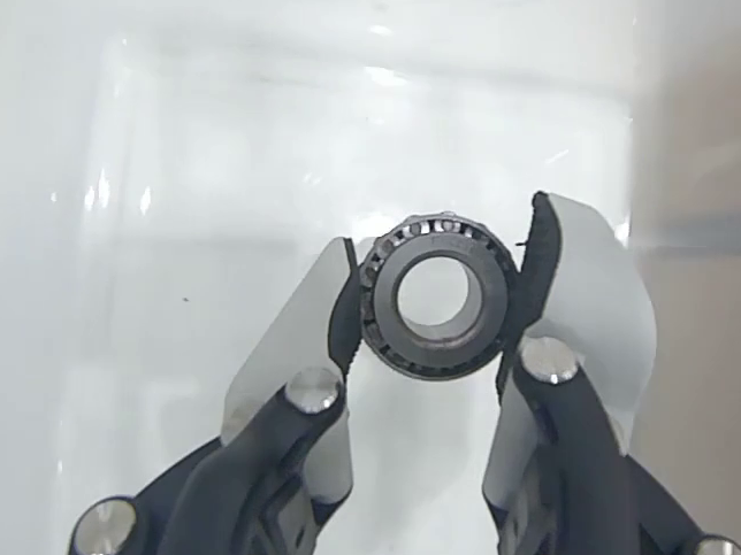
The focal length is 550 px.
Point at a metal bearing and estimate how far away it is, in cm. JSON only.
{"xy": [458, 346], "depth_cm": 12.1}
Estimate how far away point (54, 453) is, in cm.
15.1
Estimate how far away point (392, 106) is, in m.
0.170
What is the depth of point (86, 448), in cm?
15.3
